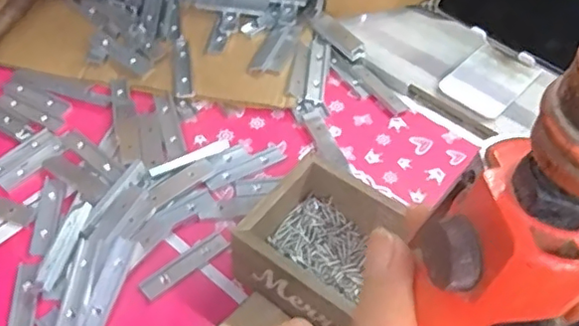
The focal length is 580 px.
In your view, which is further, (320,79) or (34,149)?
(320,79)

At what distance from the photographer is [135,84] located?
0.59 meters

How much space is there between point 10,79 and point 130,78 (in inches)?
4.78

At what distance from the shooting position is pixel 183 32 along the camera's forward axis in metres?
0.63

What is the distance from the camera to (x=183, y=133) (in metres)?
0.55

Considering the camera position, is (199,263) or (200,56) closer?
(199,263)

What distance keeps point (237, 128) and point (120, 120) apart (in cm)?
11.2

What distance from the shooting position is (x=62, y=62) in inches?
25.22

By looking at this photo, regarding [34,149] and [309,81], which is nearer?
[34,149]

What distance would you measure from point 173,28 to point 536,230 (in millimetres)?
554

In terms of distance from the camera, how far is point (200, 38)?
623 mm

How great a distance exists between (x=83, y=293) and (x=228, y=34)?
0.32 metres

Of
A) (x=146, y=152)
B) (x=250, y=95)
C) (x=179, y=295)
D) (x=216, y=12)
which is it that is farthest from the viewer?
(x=216, y=12)

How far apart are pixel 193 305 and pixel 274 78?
0.822ft

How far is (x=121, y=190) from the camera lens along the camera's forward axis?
0.48 meters

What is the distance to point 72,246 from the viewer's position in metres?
0.44

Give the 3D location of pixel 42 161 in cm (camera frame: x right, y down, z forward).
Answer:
(-22.6, -0.1, 52.1)

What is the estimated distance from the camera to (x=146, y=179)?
1.626ft

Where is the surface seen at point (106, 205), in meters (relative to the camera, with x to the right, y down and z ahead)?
(-0.151, 0.035, 0.473)

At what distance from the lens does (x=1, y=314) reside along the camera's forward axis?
426 mm

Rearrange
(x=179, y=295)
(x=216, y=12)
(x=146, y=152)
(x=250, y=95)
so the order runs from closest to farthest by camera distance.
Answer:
(x=179, y=295)
(x=146, y=152)
(x=250, y=95)
(x=216, y=12)

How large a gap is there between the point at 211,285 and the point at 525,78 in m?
0.39

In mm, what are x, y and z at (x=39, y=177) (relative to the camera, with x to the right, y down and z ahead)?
(-223, 13, 508)
